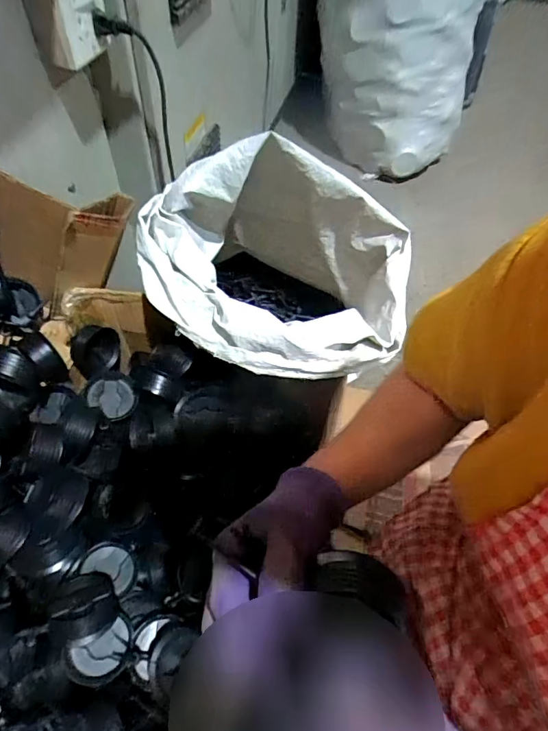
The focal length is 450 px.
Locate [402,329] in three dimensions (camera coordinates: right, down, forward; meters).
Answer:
(0.163, -0.046, 0.577)

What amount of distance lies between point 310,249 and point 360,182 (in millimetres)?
714

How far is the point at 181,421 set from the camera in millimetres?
654

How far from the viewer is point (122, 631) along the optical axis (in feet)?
1.737

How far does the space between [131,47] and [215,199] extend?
0.654 ft

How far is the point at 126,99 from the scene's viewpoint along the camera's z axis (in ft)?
2.092

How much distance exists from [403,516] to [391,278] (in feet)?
0.942

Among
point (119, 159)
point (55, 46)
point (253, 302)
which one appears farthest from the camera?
point (253, 302)

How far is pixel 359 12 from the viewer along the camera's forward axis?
0.870 m

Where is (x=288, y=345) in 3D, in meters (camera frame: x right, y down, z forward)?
(0.016, -0.023, 0.530)

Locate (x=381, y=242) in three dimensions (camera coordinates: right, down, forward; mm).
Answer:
(141, -162, 599)

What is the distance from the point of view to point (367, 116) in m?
1.166

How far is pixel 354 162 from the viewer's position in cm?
129.0

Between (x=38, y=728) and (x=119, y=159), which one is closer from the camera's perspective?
(x=38, y=728)

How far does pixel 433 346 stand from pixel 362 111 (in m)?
1.031

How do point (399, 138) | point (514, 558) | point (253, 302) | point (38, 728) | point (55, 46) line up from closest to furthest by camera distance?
point (514, 558), point (38, 728), point (55, 46), point (253, 302), point (399, 138)

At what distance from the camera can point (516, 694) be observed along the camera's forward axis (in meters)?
0.319

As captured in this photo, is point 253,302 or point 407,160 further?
point 407,160

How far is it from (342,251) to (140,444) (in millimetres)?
393

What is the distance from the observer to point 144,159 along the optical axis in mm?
724

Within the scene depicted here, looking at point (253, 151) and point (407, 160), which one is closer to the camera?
point (253, 151)

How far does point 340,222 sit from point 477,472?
424 mm

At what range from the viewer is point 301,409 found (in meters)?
0.717
